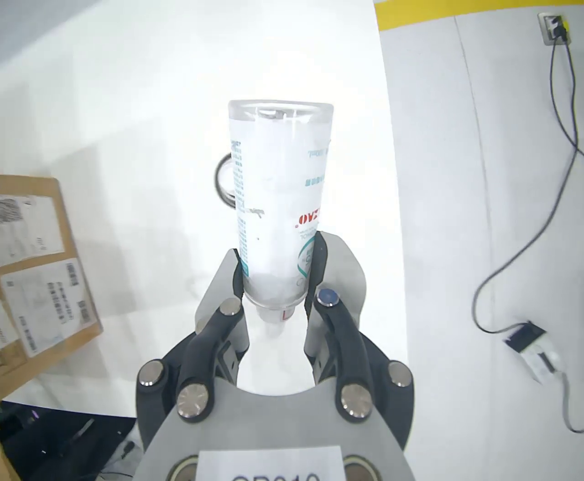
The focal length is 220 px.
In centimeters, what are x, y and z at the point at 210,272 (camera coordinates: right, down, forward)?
(-9.8, 4.7, 28.0)

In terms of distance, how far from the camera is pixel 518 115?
654mm

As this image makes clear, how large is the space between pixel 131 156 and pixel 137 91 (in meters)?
0.077

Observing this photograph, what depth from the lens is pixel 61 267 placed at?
27.7cm

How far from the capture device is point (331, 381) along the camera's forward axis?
6.2 centimetres

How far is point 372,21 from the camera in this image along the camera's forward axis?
0.210 meters

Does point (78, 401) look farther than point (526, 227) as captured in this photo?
No

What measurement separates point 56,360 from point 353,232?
1.305 feet

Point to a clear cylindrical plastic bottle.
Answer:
(278,182)

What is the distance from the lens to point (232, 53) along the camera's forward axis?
23.2cm

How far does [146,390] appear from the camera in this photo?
64 millimetres

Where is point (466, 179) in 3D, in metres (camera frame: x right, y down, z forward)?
(0.590, -0.186, 0.702)

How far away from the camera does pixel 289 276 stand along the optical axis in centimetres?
9.9

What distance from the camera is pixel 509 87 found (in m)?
0.647

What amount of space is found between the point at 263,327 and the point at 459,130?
2.797ft

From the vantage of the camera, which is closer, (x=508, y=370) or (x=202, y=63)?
(x=202, y=63)

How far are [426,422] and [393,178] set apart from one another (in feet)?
3.584

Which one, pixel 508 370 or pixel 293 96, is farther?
pixel 508 370
